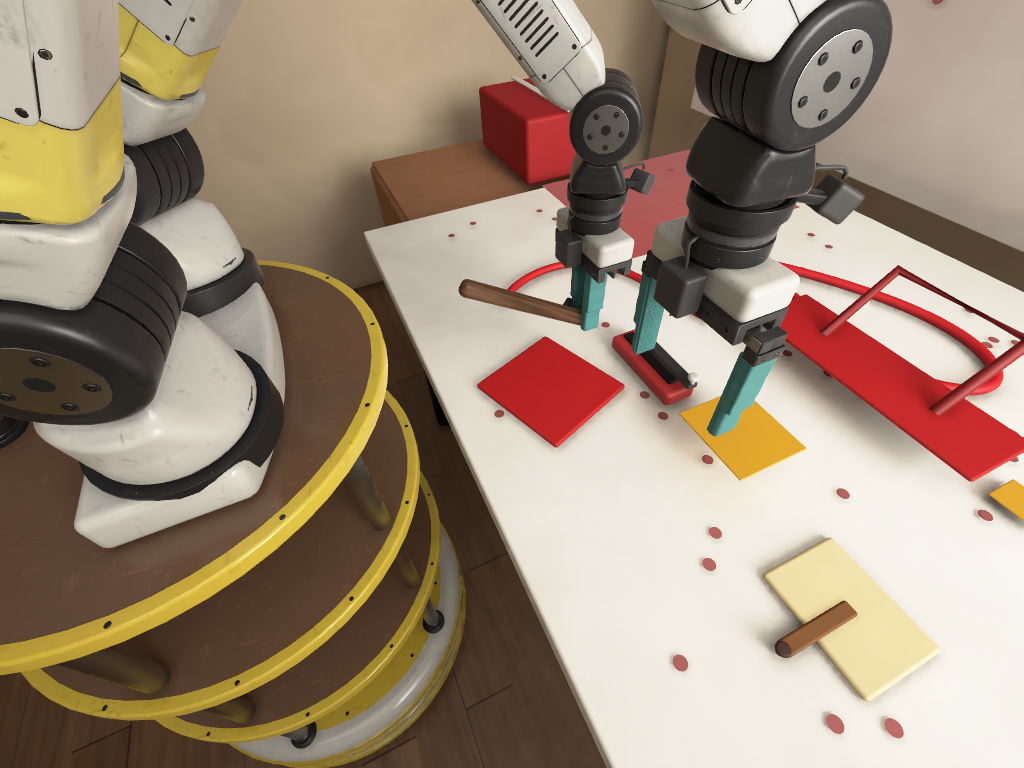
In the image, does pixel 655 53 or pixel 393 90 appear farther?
pixel 655 53

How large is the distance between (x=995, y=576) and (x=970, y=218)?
3.098ft

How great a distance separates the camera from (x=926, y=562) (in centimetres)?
55.8

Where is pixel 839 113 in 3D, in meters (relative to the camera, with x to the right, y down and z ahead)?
(0.181, -0.150, 0.258)

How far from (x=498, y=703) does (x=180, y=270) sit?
111.7 centimetres

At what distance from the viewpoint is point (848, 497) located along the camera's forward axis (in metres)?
0.62

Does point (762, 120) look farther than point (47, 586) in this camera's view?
No

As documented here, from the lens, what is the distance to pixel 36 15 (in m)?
0.17

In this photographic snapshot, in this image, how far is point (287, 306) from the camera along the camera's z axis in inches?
26.02

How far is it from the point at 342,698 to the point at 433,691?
367 mm

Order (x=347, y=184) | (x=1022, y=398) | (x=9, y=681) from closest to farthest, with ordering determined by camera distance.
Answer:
(x=1022, y=398) → (x=9, y=681) → (x=347, y=184)

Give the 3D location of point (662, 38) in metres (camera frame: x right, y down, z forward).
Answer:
(0.658, -1.511, 2.037)

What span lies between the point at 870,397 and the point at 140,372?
825 millimetres

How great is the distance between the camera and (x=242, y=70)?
5.024 ft

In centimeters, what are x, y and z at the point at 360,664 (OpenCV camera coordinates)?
(-24.5, 45.4, 75.5)

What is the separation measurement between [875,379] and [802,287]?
12.62 inches

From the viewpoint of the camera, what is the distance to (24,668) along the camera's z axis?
0.37 meters

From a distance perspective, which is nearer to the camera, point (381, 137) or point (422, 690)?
point (422, 690)

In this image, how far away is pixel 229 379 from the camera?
1.408ft

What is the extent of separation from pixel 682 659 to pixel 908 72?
139.8 cm

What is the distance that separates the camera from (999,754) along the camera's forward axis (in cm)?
43.7

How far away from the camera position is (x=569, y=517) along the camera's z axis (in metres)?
0.62

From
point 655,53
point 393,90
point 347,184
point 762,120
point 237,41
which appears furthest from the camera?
point 655,53
